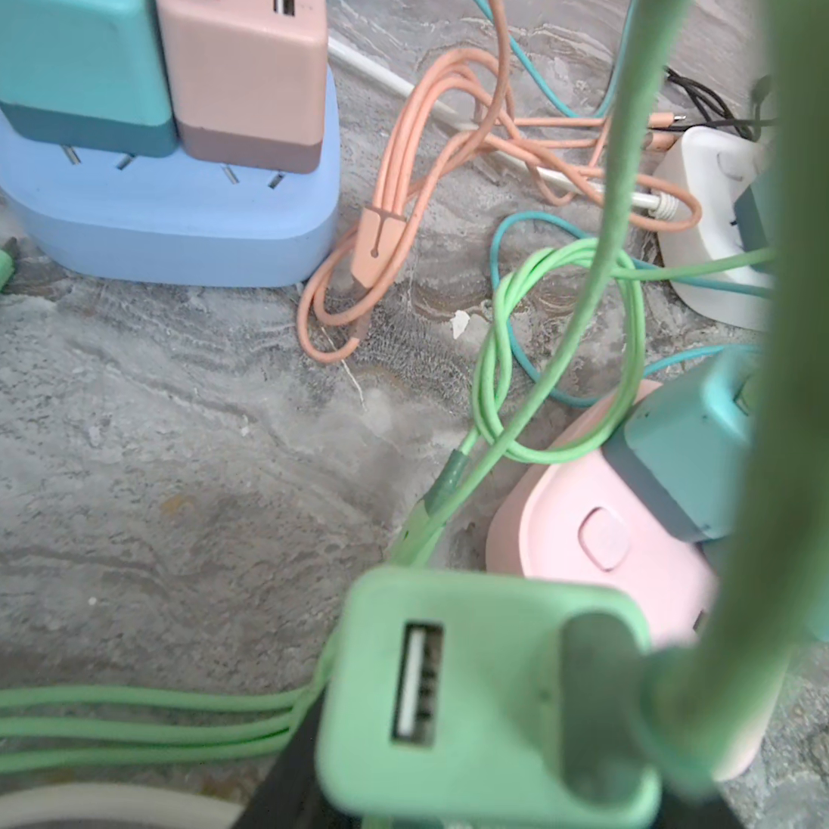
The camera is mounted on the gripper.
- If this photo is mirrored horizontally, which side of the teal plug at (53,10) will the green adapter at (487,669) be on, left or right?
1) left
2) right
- 1) left
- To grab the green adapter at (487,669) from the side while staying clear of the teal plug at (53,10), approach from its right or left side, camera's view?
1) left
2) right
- 2) right
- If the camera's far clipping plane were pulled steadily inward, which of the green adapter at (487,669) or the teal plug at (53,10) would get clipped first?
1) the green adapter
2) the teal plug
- 2) the teal plug
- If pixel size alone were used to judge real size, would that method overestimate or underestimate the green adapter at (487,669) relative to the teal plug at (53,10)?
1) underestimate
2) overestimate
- 2) overestimate
